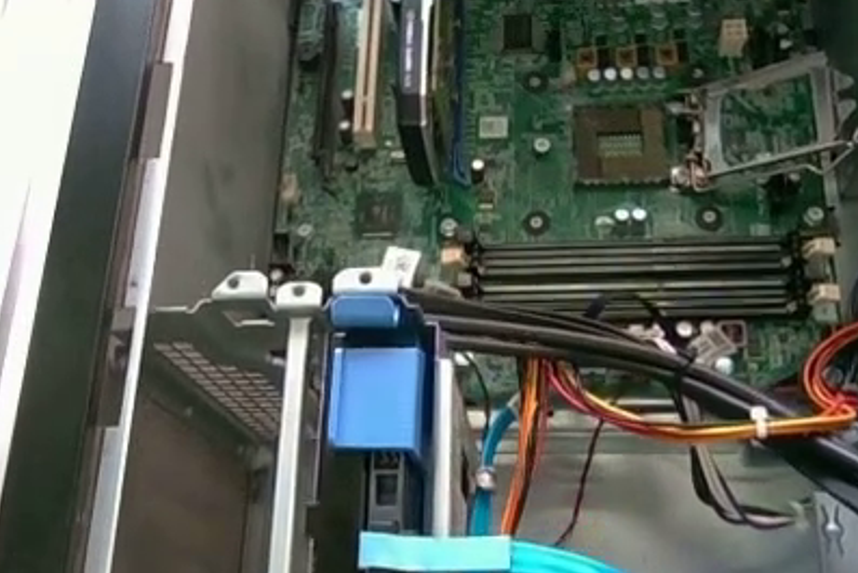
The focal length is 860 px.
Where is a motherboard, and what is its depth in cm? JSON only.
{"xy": [621, 111], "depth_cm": 39.2}
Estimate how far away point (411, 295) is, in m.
0.30
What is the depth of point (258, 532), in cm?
36.7
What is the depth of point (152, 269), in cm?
22.5
